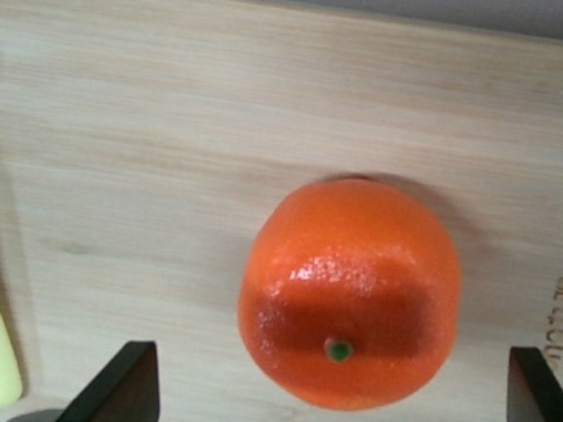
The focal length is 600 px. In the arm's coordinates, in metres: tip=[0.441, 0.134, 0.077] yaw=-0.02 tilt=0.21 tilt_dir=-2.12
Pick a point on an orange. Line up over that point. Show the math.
Orange: pixel (347, 304)
Going straight down, the gripper lands at: (342, 348)
Gap right in the picture ≈ 0.002 m
Gap up in the picture ≈ 0.013 m
Picture right, in the arm's axes = (cos(yaw), sin(yaw)) = (cos(-0.02), sin(-0.02)) = (1.000, -0.020)
Picture up, in the arm's axes = (-sin(yaw), cos(yaw)) = (0.020, 1.000)
Move = gap right × picture right + gap up × picture up = 0.002 × (1.000, -0.020) + 0.013 × (0.020, 1.000) = (0.002, 0.013) m
Goal = tip + move = (0.441, 0.134) + (0.002, 0.013) = (0.443, 0.147) m
Length of the move = √(0.002² + 0.013²) = 0.013 m
Lined up to begin with (within 0.02 m)? 0.013 < 0.02, so yes
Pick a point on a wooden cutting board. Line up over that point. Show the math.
Wooden cutting board: pixel (154, 117)
Going straight down, the gripper lands at: (342, 348)
Gap right in the picture ≈ -0.076 m
Gap up in the picture ≈ 0.059 m
Picture right, in the arm's axes = (cos(yaw), sin(yaw)) = (cos(-0.02), sin(-0.02)) = (1.000, -0.020)
Picture up, in the arm's axes = (-sin(yaw), cos(yaw)) = (0.020, 1.000)
Move = gap right × picture right + gap up × picture up = -0.076 × (1.000, -0.020) + 0.059 × (0.020, 1.000) = (-0.075, 0.061) m
Goal = tip + move = (0.441, 0.134) + (-0.075, 0.061) = (0.366, 0.195) m
Length of the move = √((-0.075)² + 0.061²) = 0.097 m
Lined up to begin with (within 0.02 m)? 0.097 ≥ 0.02, so no
